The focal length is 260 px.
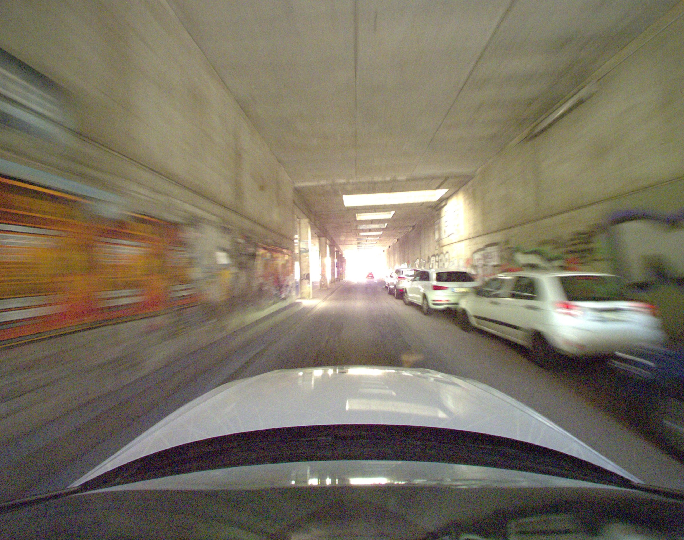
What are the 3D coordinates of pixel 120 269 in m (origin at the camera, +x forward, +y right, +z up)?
(2.63, -2.32, -0.01)

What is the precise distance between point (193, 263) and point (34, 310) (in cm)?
192

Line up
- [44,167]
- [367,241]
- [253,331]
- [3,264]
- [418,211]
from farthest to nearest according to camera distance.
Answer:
[367,241] > [418,211] > [253,331] > [44,167] > [3,264]

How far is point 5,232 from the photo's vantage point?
1.77 m

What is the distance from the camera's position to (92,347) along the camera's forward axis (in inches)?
91.8

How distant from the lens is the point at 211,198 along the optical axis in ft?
14.2

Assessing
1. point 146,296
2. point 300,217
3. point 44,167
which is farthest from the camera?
point 300,217

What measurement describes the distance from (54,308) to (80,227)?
27.3 inches

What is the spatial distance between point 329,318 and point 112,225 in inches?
253

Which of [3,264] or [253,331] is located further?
[253,331]

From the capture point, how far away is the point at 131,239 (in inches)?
108

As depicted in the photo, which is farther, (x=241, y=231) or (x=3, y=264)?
(x=241, y=231)

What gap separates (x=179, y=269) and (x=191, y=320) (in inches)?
30.3

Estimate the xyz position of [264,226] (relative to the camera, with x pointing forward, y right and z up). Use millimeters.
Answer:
(6898, -2210, 1126)

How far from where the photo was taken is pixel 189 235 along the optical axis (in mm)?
3733

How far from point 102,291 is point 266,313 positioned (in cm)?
453

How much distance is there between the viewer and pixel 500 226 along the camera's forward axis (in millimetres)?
8399

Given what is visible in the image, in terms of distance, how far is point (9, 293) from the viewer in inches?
69.9

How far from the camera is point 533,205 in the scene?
685 centimetres

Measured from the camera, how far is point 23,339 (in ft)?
6.04

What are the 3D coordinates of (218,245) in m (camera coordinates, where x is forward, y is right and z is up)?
(4.55, -2.28, 0.40)

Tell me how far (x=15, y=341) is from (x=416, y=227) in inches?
789
